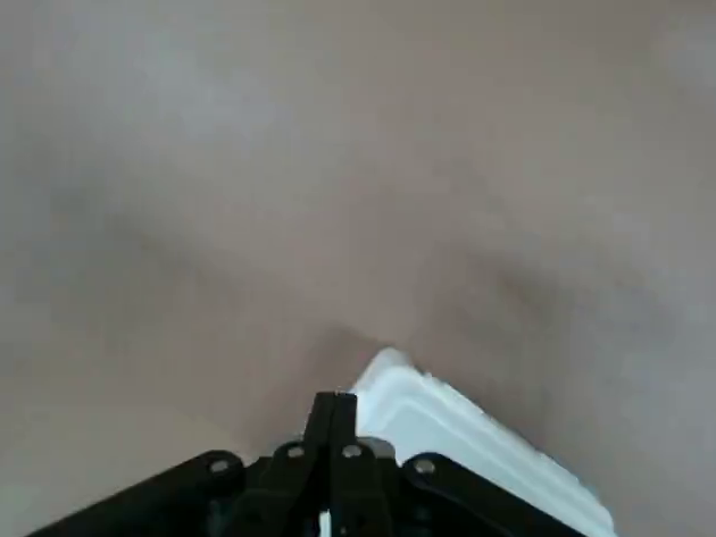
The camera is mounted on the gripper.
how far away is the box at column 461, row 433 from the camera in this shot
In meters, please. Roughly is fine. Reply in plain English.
The distance between the lens and the box at column 461, row 433 is 0.31 m.
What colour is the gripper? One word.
Black
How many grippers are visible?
There is one gripper visible.
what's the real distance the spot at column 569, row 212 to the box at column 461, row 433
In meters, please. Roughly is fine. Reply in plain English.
The distance from the spot at column 569, row 212 to the box at column 461, row 433 is 0.25 m.
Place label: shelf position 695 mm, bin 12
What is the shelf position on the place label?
695 mm
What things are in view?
A black gripper and a white plastic object are in view against a blurry beige-grey surface.
